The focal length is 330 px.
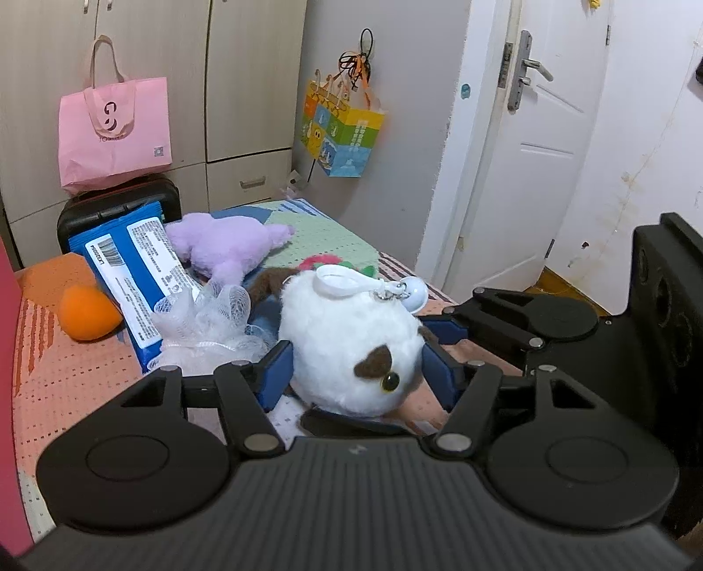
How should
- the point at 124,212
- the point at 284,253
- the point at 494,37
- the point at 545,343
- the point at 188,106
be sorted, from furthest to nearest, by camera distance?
1. the point at 188,106
2. the point at 124,212
3. the point at 494,37
4. the point at 284,253
5. the point at 545,343

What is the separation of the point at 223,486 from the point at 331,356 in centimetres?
9.6

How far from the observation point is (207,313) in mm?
160

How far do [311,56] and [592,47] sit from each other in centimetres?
107.0

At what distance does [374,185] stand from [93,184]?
76.8 cm

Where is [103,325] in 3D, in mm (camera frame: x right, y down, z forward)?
(-174, 37, 176)

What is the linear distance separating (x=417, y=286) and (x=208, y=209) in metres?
1.057

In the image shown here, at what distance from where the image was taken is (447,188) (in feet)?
2.485

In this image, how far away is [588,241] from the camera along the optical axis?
49.21 inches

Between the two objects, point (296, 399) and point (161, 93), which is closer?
point (296, 399)

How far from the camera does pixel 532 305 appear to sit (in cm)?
17.1

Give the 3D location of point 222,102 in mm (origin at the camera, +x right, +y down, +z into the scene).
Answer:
(-420, -538, 880)

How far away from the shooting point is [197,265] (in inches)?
9.28

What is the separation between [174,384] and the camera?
3.23 inches

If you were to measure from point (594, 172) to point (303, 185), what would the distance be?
4.142 ft

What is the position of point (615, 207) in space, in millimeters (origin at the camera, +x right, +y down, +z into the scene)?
(1153, -282, 1095)

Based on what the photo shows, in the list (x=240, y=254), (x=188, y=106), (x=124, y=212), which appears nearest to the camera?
(x=240, y=254)

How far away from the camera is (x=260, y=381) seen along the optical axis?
0.106 metres

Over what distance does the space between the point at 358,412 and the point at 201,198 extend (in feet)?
3.490

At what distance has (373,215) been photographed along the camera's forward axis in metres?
0.943

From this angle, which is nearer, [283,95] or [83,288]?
[83,288]

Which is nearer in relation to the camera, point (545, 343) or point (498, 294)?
point (545, 343)

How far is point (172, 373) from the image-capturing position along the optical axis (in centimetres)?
8.8
